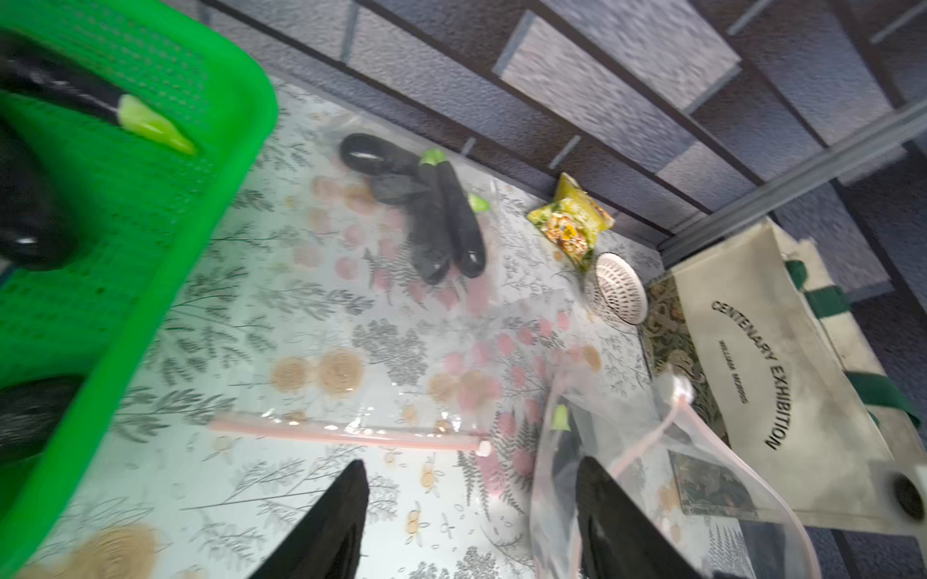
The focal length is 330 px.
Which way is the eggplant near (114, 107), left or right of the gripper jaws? Left, that's it.
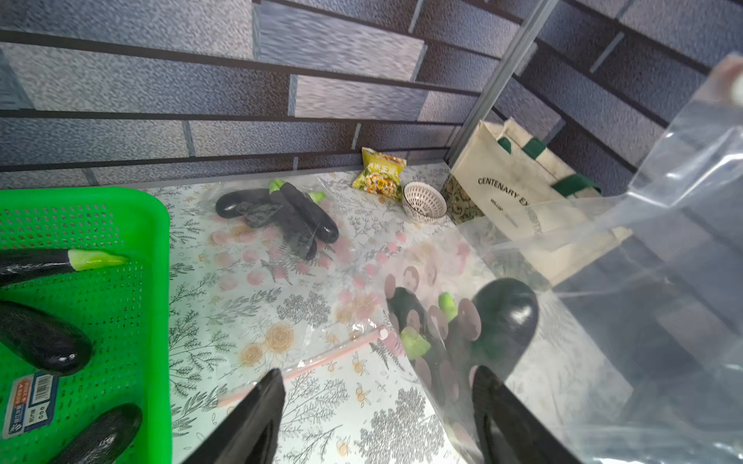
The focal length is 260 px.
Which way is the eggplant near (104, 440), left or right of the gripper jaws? Left, that's it.
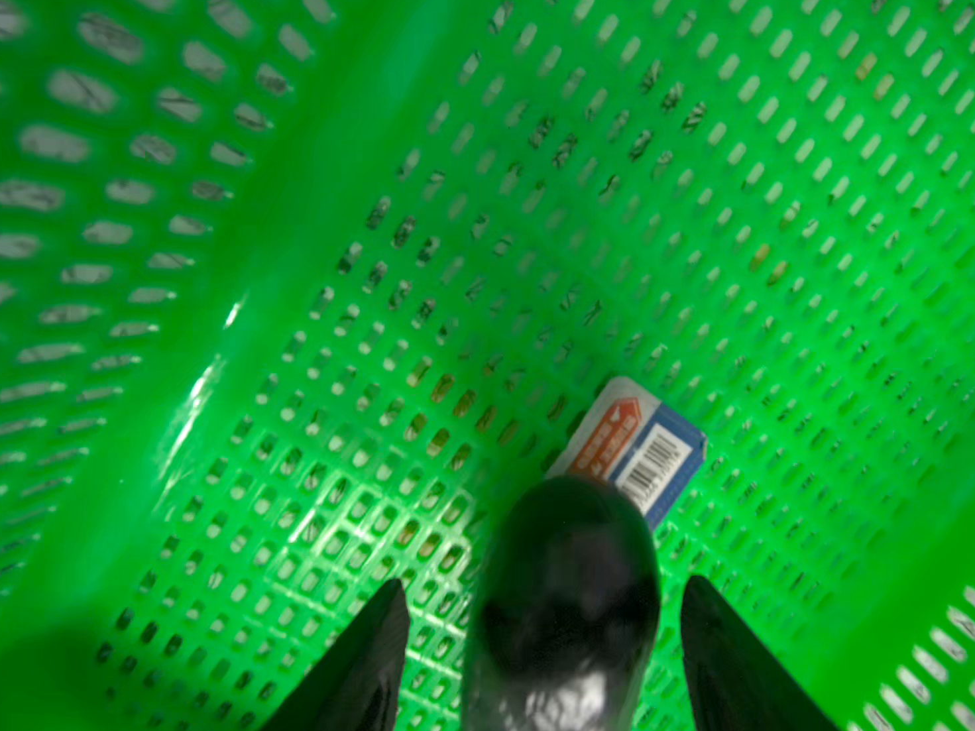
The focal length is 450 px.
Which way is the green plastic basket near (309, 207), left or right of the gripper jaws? Left, that's it.
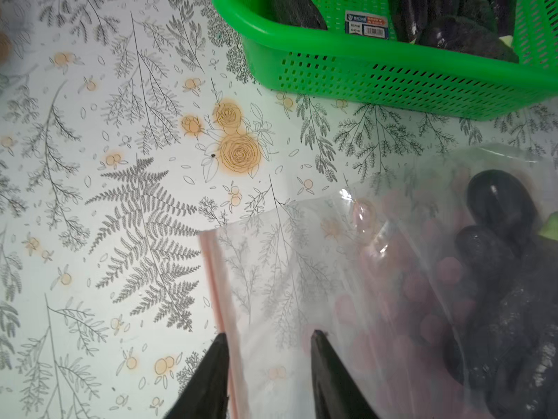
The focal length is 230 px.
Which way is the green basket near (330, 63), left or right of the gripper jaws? Right, that's it.
